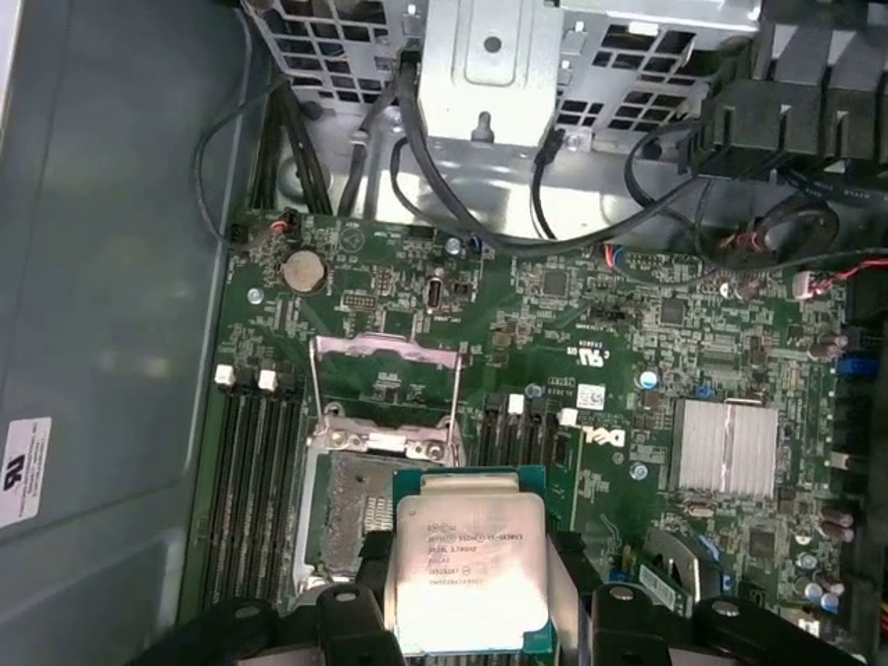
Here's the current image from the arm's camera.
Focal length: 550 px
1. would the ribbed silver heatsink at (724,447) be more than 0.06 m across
No.
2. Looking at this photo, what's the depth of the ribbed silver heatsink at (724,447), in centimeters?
25.2 cm.
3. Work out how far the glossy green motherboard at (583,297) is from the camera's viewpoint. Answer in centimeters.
26.9 cm.
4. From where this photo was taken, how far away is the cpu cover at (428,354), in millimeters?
264 mm.
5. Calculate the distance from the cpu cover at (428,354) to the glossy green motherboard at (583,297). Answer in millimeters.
81 mm.
